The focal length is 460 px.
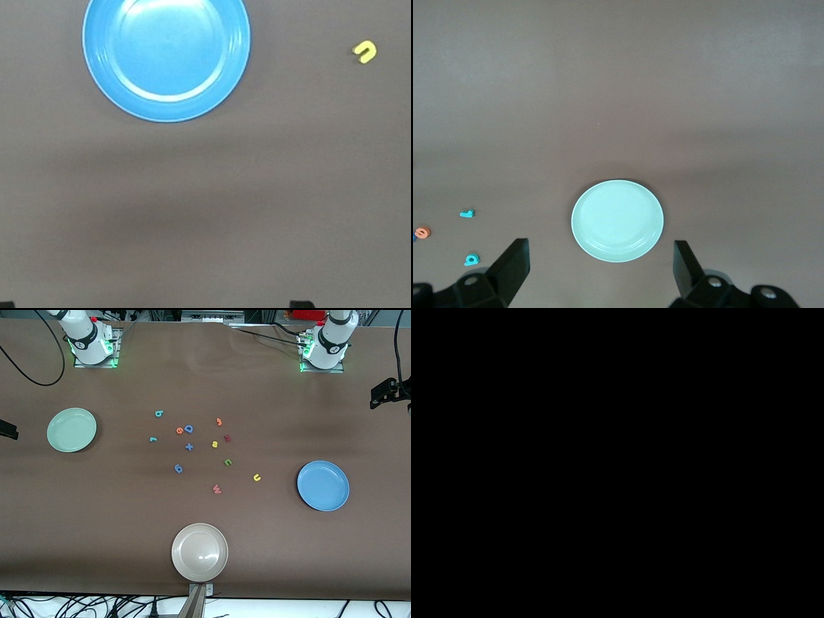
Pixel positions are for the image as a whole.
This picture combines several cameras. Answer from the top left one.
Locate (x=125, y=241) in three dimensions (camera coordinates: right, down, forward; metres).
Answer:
(-0.109, 0.118, 0.626)

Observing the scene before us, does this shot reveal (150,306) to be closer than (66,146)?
No

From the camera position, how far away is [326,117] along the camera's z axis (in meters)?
0.606

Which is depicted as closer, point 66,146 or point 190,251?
point 66,146

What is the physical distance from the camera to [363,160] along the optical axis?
62.5 cm

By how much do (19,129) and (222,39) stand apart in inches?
11.00

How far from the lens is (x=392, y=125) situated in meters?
0.616

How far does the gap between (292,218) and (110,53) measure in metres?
0.323

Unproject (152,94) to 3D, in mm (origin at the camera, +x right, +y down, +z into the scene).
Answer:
(-67, -74, 573)

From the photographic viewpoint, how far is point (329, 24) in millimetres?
576

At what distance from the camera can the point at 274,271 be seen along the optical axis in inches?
25.76

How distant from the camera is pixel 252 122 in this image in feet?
1.966

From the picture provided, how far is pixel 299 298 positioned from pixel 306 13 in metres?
0.389

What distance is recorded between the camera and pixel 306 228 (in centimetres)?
64.2

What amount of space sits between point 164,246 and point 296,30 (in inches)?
13.05

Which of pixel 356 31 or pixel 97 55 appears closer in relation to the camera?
pixel 97 55

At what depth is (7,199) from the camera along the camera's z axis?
597 mm
